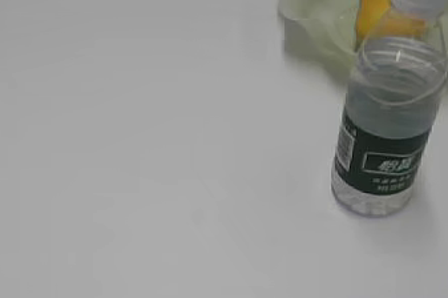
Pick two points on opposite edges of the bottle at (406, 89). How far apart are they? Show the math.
Actual size: about 5.3 cm
Opposite edges: (351, 75), (439, 98)
Size in the image = sqrt((439 - 351)^2 + (98 - 75)^2) = 91 px
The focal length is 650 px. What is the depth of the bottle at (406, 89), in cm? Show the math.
Distance = focal length * actual size / size in the image = 650 * 5.3 / 91 = 37.9 cm
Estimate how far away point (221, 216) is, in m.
0.451
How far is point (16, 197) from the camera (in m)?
0.456
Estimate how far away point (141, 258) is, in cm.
42.4
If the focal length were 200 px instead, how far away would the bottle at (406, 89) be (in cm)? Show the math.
Distance = focal length * actual size / size in the image = 200 * 5.3 / 91 = 11.6 cm
